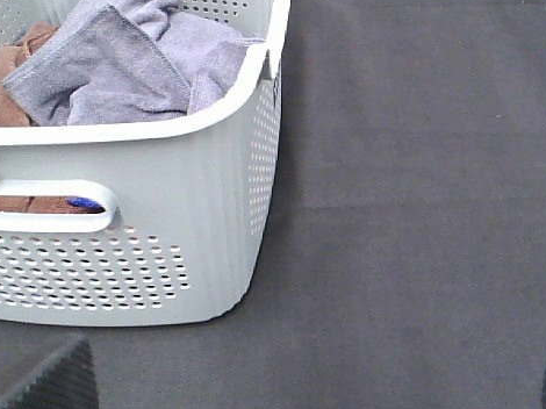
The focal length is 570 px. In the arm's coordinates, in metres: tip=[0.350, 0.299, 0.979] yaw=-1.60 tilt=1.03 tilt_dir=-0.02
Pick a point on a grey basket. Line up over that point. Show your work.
Grey basket: pixel (180, 231)
Where the gripper would land: below the picture
Offset right in the picture ≈ -0.072 m
Offset up in the picture ≈ 0.138 m
Picture right, in the arm's axes = (cos(yaw), sin(yaw)) = (cos(-1.60), sin(-1.60)) = (-0.029, -1.000)
Picture up, in the arm's axes = (-sin(yaw), cos(yaw)) = (1.000, -0.029)
Move = offset right · picture right + offset up · picture up = -0.072 · (-0.029, -1.000) + 0.138 · (1.000, -0.029) = (0.140, 0.068) m
Goal = tip + move = (0.350, 0.299) + (0.140, 0.068) = (0.490, 0.367) m
Length of the move = √(0.140² + 0.068²) = 0.156 m
Lined up before the move (within 0.02 m)? 0.156 ≥ 0.02, so no
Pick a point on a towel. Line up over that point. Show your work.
Towel: pixel (121, 63)
Where the gripper would land: below the picture
Offset right in the picture ≈ -0.145 m
Offset up in the picture ≈ 0.312 m
Picture right, in the arm's axes = (cos(yaw), sin(yaw)) = (cos(-1.60), sin(-1.60)) = (-0.029, -1.000)
Picture up, in the arm's axes = (-sin(yaw), cos(yaw)) = (1.000, -0.029)
Move = offset right · picture right + offset up · picture up = -0.145 · (-0.029, -1.000) + 0.312 · (1.000, -0.029) = (0.316, 0.136) m
Goal = tip + move = (0.350, 0.299) + (0.316, 0.136) = (0.666, 0.435) m
Length of the move = √(0.316² + 0.136²) = 0.344 m
Lined up before the move (within 0.02 m)? 0.344 ≥ 0.02, so no
